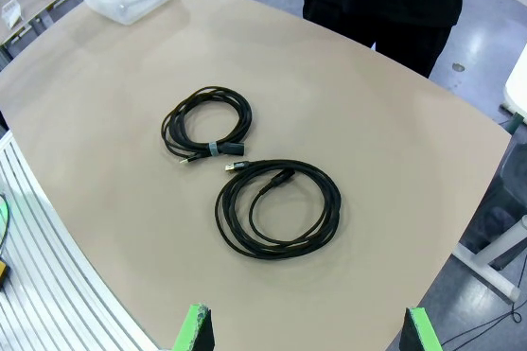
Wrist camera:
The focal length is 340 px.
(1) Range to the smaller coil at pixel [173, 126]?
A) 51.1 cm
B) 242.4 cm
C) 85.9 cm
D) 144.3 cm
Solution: A) 51.1 cm
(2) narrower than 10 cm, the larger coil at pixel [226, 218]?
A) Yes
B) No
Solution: B) No
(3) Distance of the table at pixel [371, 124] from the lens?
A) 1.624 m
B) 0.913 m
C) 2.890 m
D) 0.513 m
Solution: D) 0.513 m
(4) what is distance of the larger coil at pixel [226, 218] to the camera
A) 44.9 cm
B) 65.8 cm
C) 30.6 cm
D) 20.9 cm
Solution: A) 44.9 cm
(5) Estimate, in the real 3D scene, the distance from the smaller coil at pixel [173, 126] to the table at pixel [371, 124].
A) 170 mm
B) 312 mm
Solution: B) 312 mm
